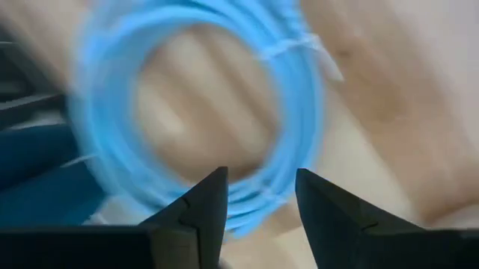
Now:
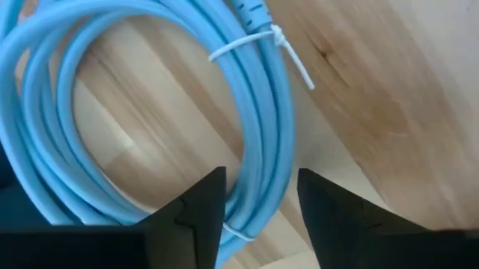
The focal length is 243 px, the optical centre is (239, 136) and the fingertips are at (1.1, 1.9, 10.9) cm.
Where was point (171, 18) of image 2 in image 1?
[226, 25]
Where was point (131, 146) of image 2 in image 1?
[183, 130]
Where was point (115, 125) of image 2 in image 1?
[171, 113]
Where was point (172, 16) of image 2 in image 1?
[226, 24]
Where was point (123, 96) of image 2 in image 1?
[180, 90]
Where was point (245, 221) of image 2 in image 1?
[282, 187]
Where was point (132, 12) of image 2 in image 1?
[194, 21]
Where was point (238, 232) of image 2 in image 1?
[276, 195]
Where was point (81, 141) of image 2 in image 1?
[143, 129]
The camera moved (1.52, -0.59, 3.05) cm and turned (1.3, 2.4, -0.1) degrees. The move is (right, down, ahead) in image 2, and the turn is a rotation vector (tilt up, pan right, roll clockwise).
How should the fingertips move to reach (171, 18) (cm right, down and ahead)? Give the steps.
In image 1: (226, 25)
Lens distortion: small
Corrected for the turn = (226, 25) rotated by (-1.3, -2.4, 0.1) degrees = (216, 31)
Shift in x = 216 - 171 = 45 px
Pixels from centre = 216 - 239 = -23 px
Depth = (focal length × move right - pixels from centre × move ahead) / shift = (243 × 1.52 - (-23) × 3.05) / 45 = (369.36 - (-70.15)) / 45 = 439.51 / 45 = 9.8 cm
Right of the camera = (x - centre x) × depth / focal length = (171 - 239) × 9.8 / 243 = -2.7 cm
Down from the camera = (y - centre y) × depth / focal length = (18 - 136) × 9.8 / 243 = -4.8 cm
From the fingertips = (right, down, depth) - fingertips = (-2.7, -4.8, 9.8) - (1.1, 1.9, 10.9) = (-3.8, -6.7, -1.1) cm
Would the fingertips close on that exact spot? no
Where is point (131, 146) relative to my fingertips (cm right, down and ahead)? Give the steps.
In image 1: (183, 130)
Lens distortion: small
Corrected for the turn = (183, 130) rotated by (-1.3, -2.4, 0.1) degrees = (172, 135)
Shift in x = 172 - 131 = 41 px
Pixels from centre = 172 - 239 = -67 px
Depth = (focal length × move right - pixels from centre × move ahead) / shift = (243 × 1.52 - (-67) × 3.05) / 41 = (369.36 - (-204.35)) / 41 = 573.71 / 41 = 14.0 cm
Right of the camera = (x - centre x) × depth / focal length = (131 - 239) × 14.0 / 243 = -6.2 cm
Down from the camera = (y - centre y) × depth / focal length = (146 - 136) × 14.0 / 243 = 0.6 cm
From the fingertips = (right, down, depth) - fingertips = (-6.2, 0.6, 14.0) - (1.1, 1.9, 10.9) = (-7.3, -1.3, 3.1) cm
Would the fingertips close on that exact spot? no
